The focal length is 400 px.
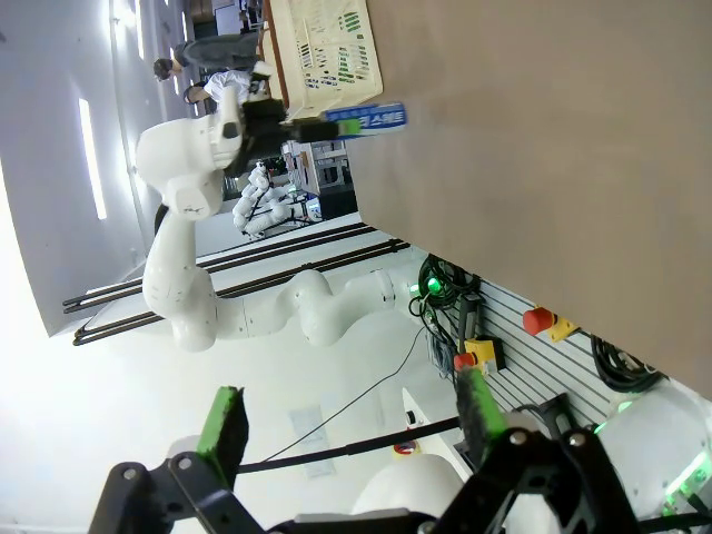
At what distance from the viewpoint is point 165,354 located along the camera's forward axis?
1.882 metres

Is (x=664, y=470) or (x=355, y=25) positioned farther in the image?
(x=355, y=25)

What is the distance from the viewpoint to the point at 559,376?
2.095 feet

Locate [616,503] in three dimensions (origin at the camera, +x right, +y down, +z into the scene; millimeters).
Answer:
(73, 64, 81)

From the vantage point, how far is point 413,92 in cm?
63.8

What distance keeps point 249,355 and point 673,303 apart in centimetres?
198.5

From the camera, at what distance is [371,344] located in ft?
7.304

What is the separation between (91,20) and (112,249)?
221.7 centimetres

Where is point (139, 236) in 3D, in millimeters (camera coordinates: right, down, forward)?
(-2119, -374, 3522)

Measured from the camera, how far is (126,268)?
305.9cm

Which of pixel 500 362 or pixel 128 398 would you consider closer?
pixel 500 362

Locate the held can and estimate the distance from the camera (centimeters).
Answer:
(372, 115), 60.2 centimeters

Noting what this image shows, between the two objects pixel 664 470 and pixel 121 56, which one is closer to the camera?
pixel 664 470

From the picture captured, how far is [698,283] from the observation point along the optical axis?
0.753ft

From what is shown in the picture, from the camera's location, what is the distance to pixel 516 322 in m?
0.751

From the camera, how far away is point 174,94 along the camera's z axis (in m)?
5.081

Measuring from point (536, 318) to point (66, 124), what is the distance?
3114 millimetres

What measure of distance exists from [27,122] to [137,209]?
6.195 ft

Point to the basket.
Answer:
(329, 43)
